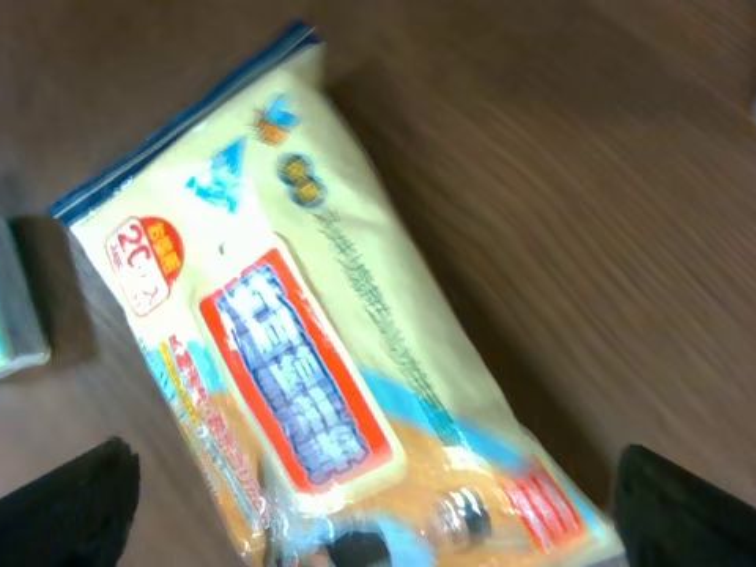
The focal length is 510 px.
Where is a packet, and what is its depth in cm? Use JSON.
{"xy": [372, 462], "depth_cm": 17.7}
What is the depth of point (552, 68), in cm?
19.7
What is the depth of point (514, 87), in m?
0.20
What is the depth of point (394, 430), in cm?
17.5
